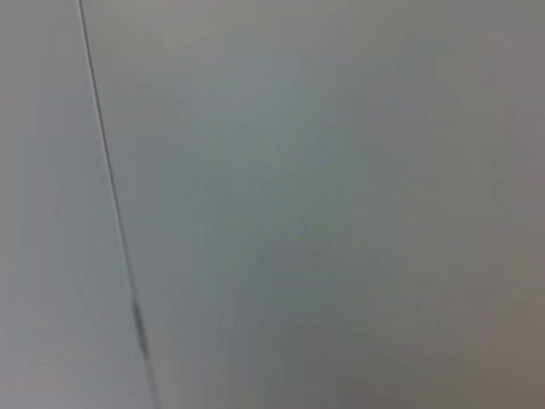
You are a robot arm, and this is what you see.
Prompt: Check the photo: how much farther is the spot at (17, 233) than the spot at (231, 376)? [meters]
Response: 0.125 metres.

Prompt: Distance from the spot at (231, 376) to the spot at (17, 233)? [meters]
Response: 0.287 metres.

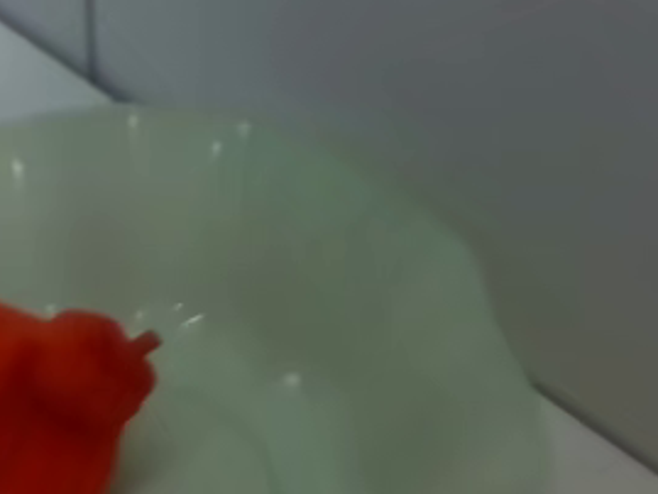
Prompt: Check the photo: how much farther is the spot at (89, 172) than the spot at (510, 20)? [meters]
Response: 0.060 metres.

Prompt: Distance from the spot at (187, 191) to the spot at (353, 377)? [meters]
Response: 0.075 metres.

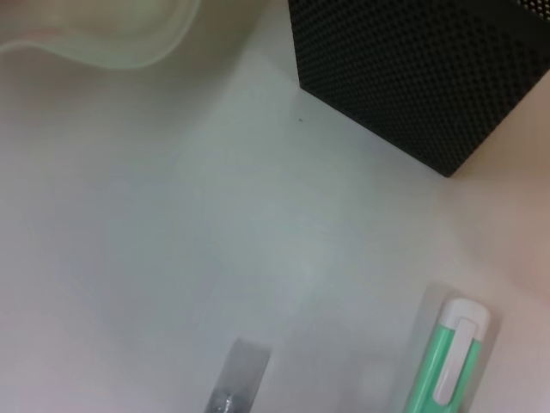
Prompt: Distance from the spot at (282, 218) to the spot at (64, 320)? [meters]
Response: 0.093 metres.

